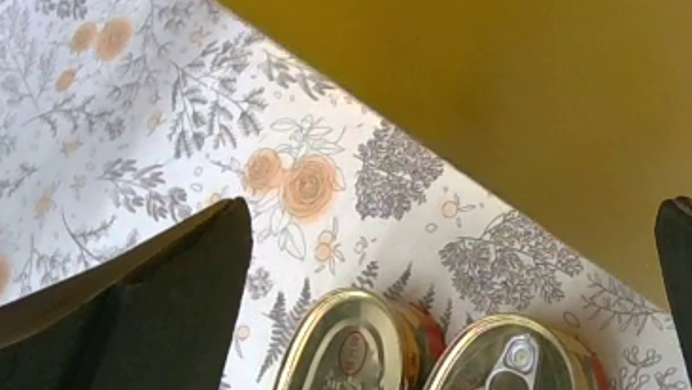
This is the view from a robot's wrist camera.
How far does the gold tin @ (x=362, y=356) sit from the gripper fingertips, in millimeters?
Approximately 210 millimeters.
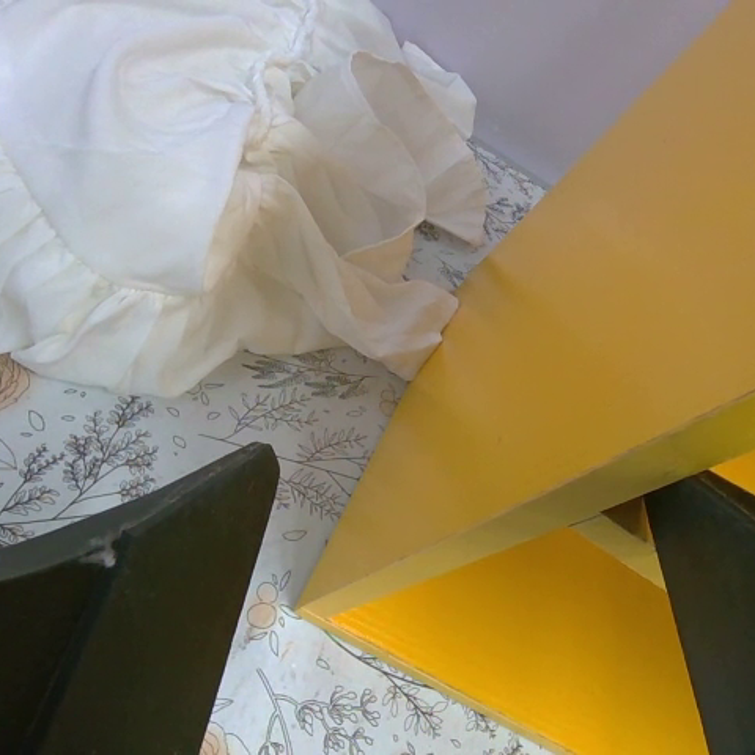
How far does the white cloth @ (x=200, y=180) sit from the gripper fingertips, in millimeters?
Approximately 164 millimeters.
